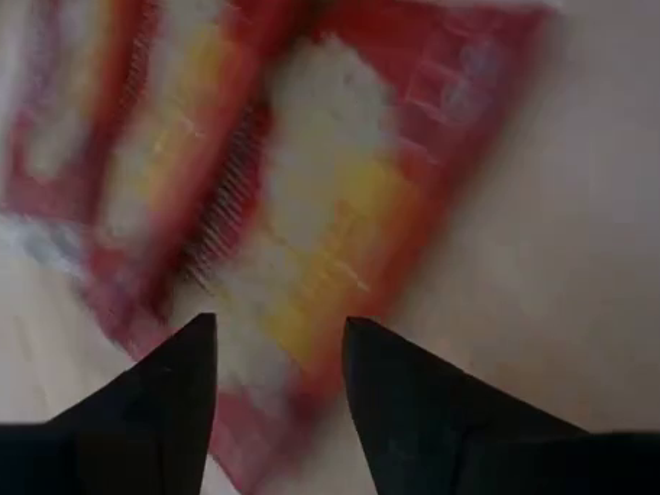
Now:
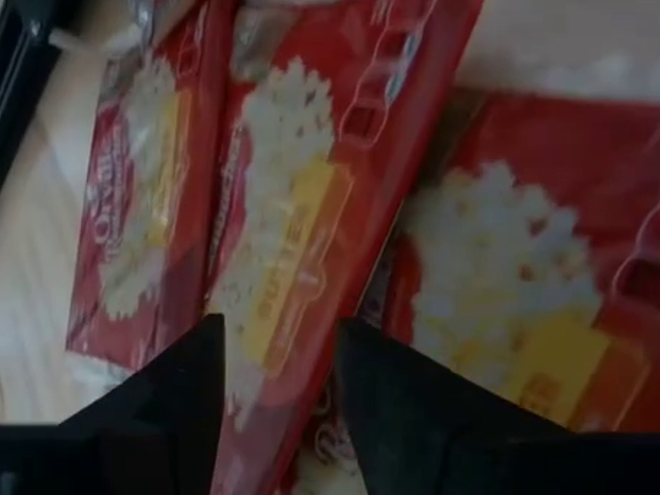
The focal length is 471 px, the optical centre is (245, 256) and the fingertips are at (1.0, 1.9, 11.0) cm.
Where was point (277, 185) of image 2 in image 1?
[176, 50]
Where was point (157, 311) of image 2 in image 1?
[75, 170]
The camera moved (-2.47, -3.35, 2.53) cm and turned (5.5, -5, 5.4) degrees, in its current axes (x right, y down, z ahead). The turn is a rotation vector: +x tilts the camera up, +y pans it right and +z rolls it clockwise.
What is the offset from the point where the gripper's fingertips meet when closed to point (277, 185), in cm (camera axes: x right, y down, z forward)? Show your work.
Same point in image 1: (176, 50)
Lens distortion: small
With the camera's turn undone = (176, 50) rotated by (-5.5, 5, -5.4) degrees = (203, 109)
Parallax in y = 109 − 185 = -76 px
Pixels from centre = 109 − 256 = -147 px
Depth = (focal length × move down − pixels from centre × move ahead) / parallax = (471 × (-3.35) − (-147) × 2.53) / (-76) = (-1577.85 − (-371.91)) / (-76) = -1205.94 / (-76) = 15.9 cm
Right of the camera = (x − centre x) × depth / focal length = (277 − 245) × 15.9 / 471 = 1.1 cm
Down from the camera = (y − centre y) × depth / focal length = (185 − 256) × 15.9 / 471 = -2.4 cm
Offset = (right, down, depth) − fingertips = (1.1, -2.4, 15.9) − (1.0, 1.9, 11.0) = (0.1, -4.3, 4.9) cm
Would the fingertips close on that exact spot? no
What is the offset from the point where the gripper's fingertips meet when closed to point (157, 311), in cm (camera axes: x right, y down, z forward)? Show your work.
Same point in image 1: (75, 170)
Lens distortion: small
With the camera's turn undone = (75, 170) rotated by (-5.5, 5, -5.4) degrees = (117, 231)
Parallax in y = 231 − 311 = -80 px
Pixels from centre = 231 − 256 = -25 px
Depth = (focal length × move down − pixels from centre × move ahead) / parallax = (471 × (-3.35) − (-25) × 2.53) / (-80) = (-1577.85 − (-63.25)) / (-80) = -1514.6 / (-80) = 18.9 cm
Right of the camera = (x − centre x) × depth / focal length = (157 − 245) × 18.9 / 471 = -3.5 cm
Down from the camera = (y − centre y) × depth / focal length = (311 − 256) × 18.9 / 471 = 2.2 cm
Offset = (right, down, depth) − fingertips = (-3.5, 2.2, 18.9) − (1.0, 1.9, 11.0) = (-4.5, 0.3, 7.9) cm
Would the fingertips close on that exact spot? no
